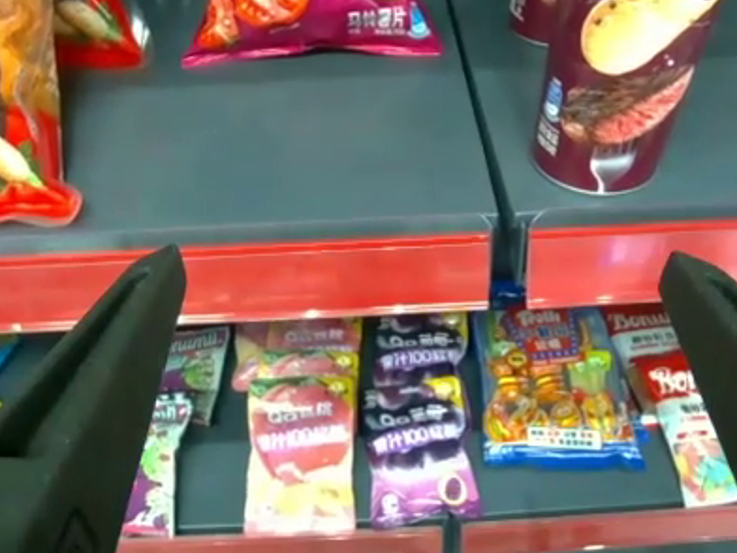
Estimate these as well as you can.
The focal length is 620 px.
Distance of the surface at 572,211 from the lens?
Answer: 0.288m
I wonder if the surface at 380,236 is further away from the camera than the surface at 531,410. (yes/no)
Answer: no
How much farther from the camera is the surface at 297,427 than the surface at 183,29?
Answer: 0.197m
